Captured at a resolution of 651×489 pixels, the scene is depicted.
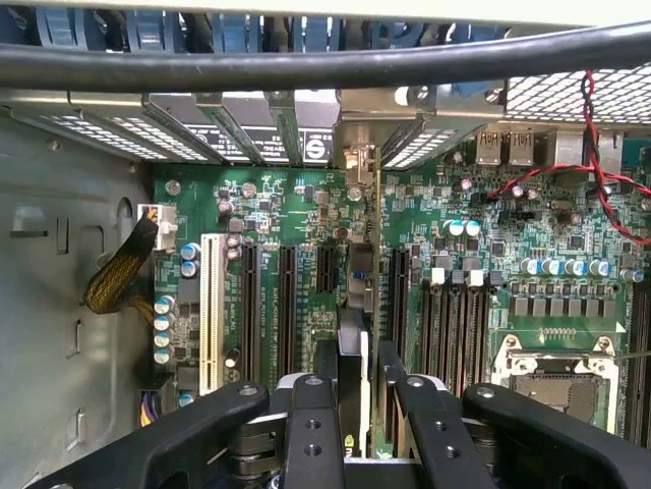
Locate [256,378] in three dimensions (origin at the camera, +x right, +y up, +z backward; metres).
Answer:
(-0.038, -0.071, -0.221)

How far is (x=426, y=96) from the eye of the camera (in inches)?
4.44

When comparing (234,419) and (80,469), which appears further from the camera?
(234,419)

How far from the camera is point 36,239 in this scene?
138 millimetres

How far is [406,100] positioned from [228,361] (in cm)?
16.2

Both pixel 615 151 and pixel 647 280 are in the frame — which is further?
pixel 647 280

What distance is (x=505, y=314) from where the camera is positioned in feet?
0.746

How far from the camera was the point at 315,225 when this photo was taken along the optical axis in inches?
8.78

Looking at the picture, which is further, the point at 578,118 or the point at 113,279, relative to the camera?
the point at 578,118

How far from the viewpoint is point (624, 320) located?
230 millimetres

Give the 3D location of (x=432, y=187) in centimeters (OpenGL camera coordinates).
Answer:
(6.0, 3.4, -22.4)

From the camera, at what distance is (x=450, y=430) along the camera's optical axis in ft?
0.277

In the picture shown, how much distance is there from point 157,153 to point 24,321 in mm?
89

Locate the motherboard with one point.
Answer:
[286,205]

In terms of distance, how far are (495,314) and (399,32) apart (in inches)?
7.03

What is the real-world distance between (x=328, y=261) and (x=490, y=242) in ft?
0.304

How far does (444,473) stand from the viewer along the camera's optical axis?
7.0 cm

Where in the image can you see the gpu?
(354, 305)

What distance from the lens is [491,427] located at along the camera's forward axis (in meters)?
0.097
